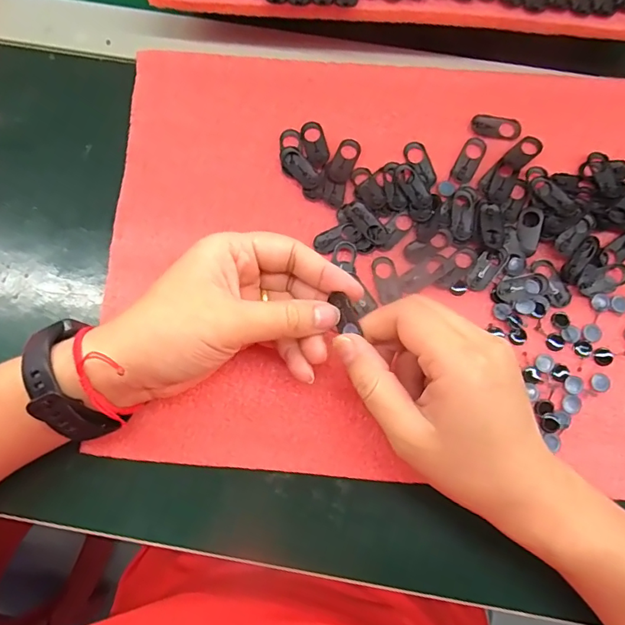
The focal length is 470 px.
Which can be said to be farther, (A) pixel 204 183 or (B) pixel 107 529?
(A) pixel 204 183

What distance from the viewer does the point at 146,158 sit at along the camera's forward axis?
11.97 inches

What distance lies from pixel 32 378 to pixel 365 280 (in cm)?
18.5

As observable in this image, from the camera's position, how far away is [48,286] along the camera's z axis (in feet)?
0.969

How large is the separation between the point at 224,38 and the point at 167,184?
0.398ft

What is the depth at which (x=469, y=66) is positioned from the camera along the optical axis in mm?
311

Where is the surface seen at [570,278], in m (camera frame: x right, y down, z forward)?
(0.157, -0.021, 0.285)

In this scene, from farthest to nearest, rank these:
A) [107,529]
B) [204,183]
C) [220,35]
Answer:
[220,35] > [204,183] > [107,529]

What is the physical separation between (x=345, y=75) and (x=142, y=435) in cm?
26.2

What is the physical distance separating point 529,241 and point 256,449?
20.6 centimetres

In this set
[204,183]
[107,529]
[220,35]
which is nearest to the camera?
[107,529]

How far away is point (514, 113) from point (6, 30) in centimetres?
35.2

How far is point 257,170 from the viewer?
0.984ft

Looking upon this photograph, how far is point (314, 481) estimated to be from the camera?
0.275 m

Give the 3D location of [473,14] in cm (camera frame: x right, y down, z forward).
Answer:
(9.9, -18.3, 28.7)

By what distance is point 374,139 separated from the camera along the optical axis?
0.995 ft

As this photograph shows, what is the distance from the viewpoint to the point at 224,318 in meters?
0.214

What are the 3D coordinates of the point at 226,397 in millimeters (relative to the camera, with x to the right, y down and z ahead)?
(-51, 50, 277)

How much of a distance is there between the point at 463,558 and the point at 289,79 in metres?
0.315

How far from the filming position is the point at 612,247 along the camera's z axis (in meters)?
0.289

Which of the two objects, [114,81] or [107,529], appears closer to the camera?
[107,529]

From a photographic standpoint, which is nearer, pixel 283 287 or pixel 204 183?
pixel 283 287

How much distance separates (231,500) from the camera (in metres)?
0.270
